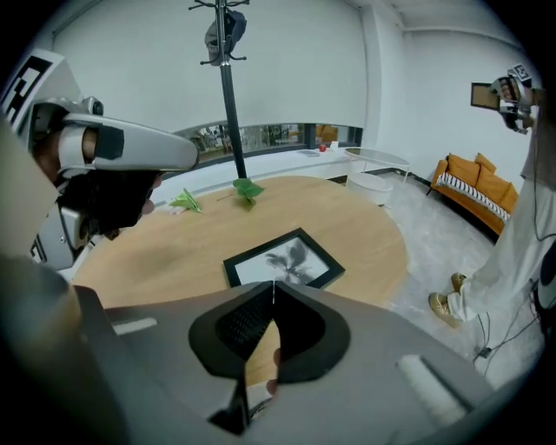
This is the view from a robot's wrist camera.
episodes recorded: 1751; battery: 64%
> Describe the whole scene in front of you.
A round, light wooden table holds a black-framed black-and-white picture and some green leaves, with a dark coat stand rising behind it. An orange-brown sofa with a striped cushion stands against the white wall on the right, near a person in light trousers. Dark gripper jaws are in the foreground, and another white device reaches in from the left.
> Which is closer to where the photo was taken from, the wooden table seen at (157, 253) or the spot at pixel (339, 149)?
the wooden table seen at (157, 253)
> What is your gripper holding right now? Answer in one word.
Nothing
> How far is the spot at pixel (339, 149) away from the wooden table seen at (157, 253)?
about 1783 mm
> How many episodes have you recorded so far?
1751 episodes
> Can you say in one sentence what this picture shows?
It shows a wrist or gripper camera's view of a round wooden table with a framed picture and green leaves on it, in a white-walled room with an orange-brown sofa.
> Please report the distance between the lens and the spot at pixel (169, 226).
about 313 mm
